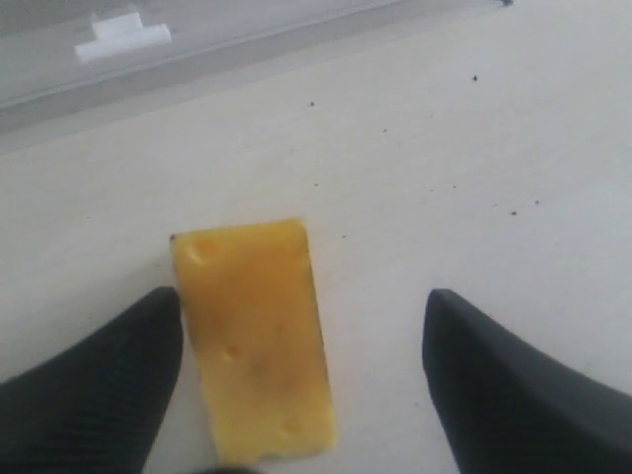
Say the depth of point <97, 76>. Answer in a sentence.
Answer:
I'd say 184mm.
From where the camera sits, does point <357, 394> lie nearer than point <391, 156>?
Answer:
Yes
Answer this for the image: point <539, 324> closer to the camera than point <478, 312>?
Answer:
No
What's the depth to point <505, 413>? Tell me briefly.
Answer:
Around 80mm.
depth from camera for point <68, 289>
Tell me briefly.
Answer:
160mm.
